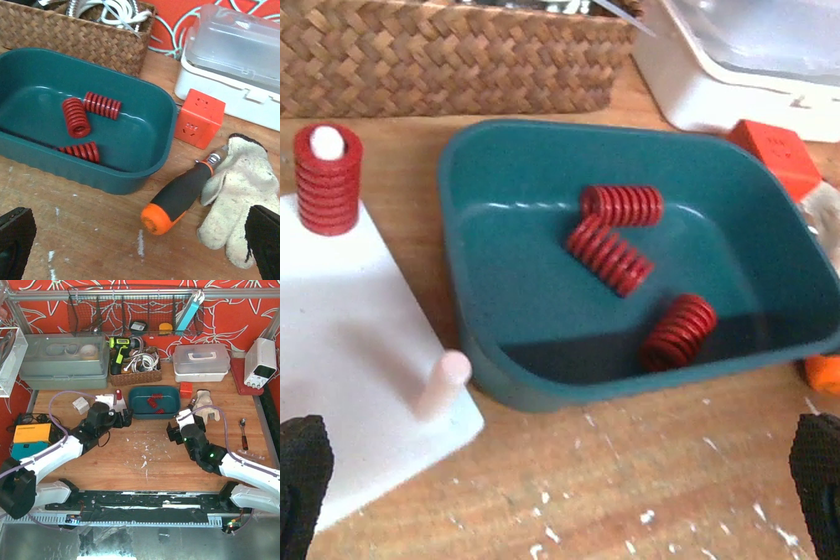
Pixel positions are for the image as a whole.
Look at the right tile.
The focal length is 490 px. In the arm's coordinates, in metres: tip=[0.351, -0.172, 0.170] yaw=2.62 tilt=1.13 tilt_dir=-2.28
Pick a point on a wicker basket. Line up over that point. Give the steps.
Wicker basket: at (423, 52)
Going straight down, the gripper lands at: (437, 543)
Gap right in the picture ≈ -0.058 m
Gap up in the picture ≈ 0.249 m
Picture right, in the arm's axes = (cos(yaw), sin(yaw)) = (cos(2.62), sin(2.62)) = (-0.867, 0.498)
Picture up, in the arm's axes = (-sin(yaw), cos(yaw)) = (-0.498, -0.867)
Move = gap right * picture right + gap up * picture up = -0.058 * (-0.867, 0.498) + 0.249 * (-0.498, -0.867) = (-0.074, -0.245) m
New position = tip + move = (0.351, -0.172) + (-0.074, -0.245) = (0.277, -0.417) m
Distance to move = sqrt((-0.074)^2 + (-0.245)^2) = 0.256 m
Already lined up (within 0.02 m)? 0.256 >= 0.02, so no
